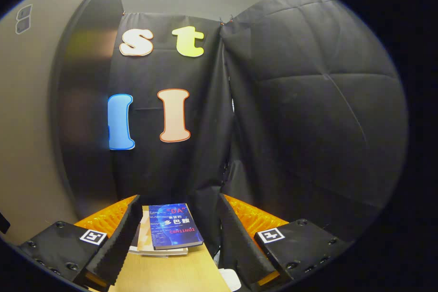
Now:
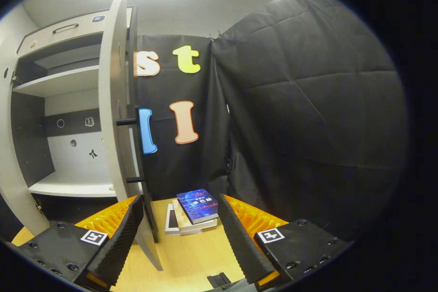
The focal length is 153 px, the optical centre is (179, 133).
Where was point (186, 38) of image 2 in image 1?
[191, 19]
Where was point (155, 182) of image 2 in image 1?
[129, 186]
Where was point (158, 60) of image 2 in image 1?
[153, 39]
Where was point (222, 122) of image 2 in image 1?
[223, 120]
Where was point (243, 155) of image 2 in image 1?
[244, 164]
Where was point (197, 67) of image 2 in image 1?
[199, 50]
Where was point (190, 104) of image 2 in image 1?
[184, 93]
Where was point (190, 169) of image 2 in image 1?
[175, 175]
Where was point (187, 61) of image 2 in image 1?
[189, 43]
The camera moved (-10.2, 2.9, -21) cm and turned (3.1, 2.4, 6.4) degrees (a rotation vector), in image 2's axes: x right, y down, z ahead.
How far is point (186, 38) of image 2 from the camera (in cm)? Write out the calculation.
Same point in image 1: (191, 19)
Lens distortion: too large to triangulate
Depth by eye ≈ 101.9 cm
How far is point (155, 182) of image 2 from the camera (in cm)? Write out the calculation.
Same point in image 1: (129, 186)
Lens distortion: too large to triangulate
Depth by eye ≈ 95.6 cm
